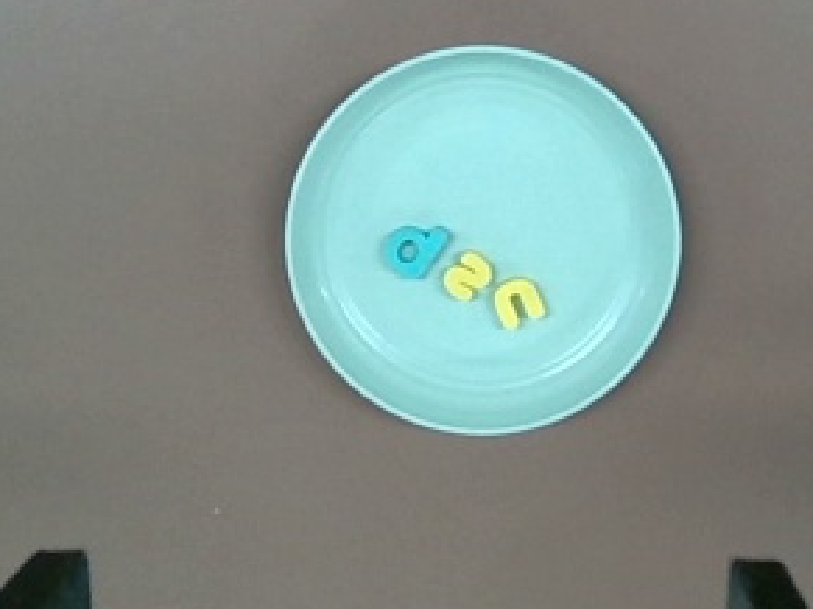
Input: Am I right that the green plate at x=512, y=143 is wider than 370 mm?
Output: nope
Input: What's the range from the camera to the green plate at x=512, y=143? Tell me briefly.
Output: The green plate at x=512, y=143 lies at roughly 55.5 cm from the camera.
